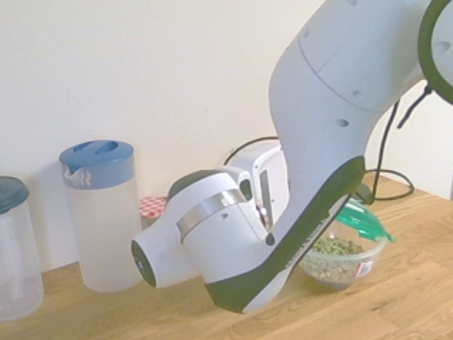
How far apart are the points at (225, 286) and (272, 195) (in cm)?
22.8
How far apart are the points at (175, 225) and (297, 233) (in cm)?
17.2
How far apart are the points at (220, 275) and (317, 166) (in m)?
0.187
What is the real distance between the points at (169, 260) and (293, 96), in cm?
28.8
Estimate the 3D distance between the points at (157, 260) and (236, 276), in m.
0.116
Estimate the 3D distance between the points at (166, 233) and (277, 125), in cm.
22.3
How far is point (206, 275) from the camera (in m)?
0.665
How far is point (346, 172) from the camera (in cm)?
52.7
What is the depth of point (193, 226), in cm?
66.4
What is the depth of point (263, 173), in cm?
80.7
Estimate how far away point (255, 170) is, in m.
0.786
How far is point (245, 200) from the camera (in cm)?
67.9
